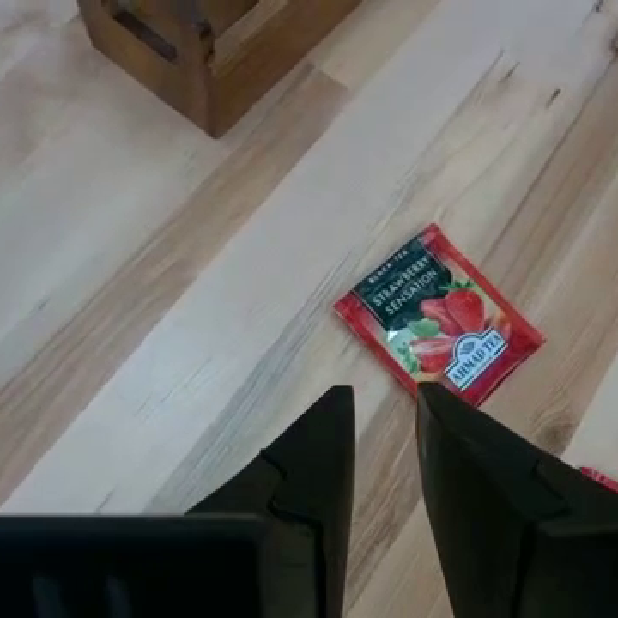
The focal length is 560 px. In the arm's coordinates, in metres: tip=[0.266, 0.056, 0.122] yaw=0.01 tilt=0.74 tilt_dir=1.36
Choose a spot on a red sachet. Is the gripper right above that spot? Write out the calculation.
Red sachet: at (424, 309)
Where the gripper would land: (305, 472)
Offset right in the image ≈ 0.051 m
Offset up in the image ≈ 0.070 m
Image right, in the arm's axes = (cos(yaw), sin(yaw)) = (cos(0.01), sin(0.01)) = (1.000, 0.010)
Image up, in the arm's axes = (-sin(yaw), cos(yaw)) = (-0.010, 1.000)
Move = offset right × image right + offset up × image up = 0.051 × (1.000, 0.010) + 0.070 × (-0.010, 1.000) = (0.050, 0.071) m
Target = tip + move = (0.266, 0.056) + (0.050, 0.071) = (0.316, 0.127) m
Length of the move = √(0.050² + 0.071²) = 0.087 m
Lined up (within 0.02 m)? 0.087 ≥ 0.02, so no
